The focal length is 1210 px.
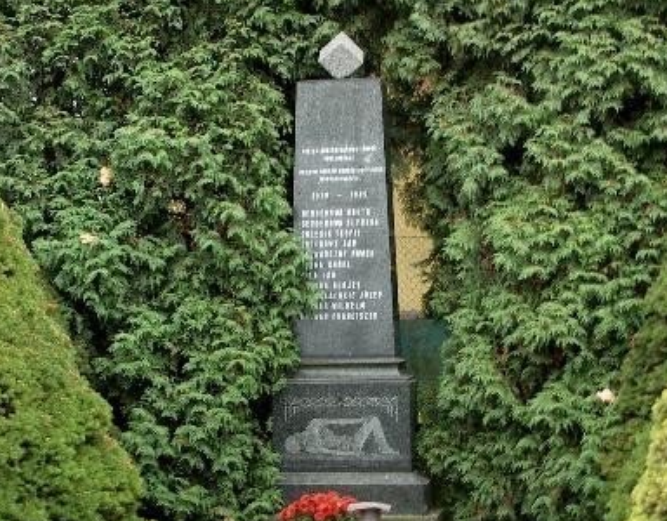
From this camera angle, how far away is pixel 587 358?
24.8 feet

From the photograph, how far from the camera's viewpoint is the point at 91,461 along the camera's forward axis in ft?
21.3

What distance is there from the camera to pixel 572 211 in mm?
7767

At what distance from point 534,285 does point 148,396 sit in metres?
2.62

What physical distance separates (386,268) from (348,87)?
1.27m

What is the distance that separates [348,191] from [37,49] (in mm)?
2390

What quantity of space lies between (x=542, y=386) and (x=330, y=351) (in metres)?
1.45

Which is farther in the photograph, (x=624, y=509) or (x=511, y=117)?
(x=511, y=117)

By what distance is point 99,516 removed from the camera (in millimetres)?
6417

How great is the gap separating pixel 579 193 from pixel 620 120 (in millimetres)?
565

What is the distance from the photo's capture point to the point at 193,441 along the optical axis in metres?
7.88

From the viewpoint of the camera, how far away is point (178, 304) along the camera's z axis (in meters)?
8.19

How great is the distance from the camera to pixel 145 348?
8.02 m

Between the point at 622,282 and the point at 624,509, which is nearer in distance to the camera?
the point at 624,509

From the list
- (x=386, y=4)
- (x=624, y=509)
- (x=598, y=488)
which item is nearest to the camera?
(x=624, y=509)

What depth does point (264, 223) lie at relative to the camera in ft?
27.0

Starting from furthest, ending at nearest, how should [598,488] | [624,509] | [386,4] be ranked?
[386,4], [598,488], [624,509]

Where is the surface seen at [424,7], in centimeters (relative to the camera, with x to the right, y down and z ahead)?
(60, -166, 811)

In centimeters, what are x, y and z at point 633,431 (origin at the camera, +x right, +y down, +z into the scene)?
(159, 91, 641)

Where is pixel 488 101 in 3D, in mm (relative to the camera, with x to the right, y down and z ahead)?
(1014, -1033, 7983)

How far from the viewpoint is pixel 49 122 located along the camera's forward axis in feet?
27.8

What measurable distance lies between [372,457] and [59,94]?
333cm

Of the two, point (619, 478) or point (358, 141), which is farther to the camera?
point (358, 141)
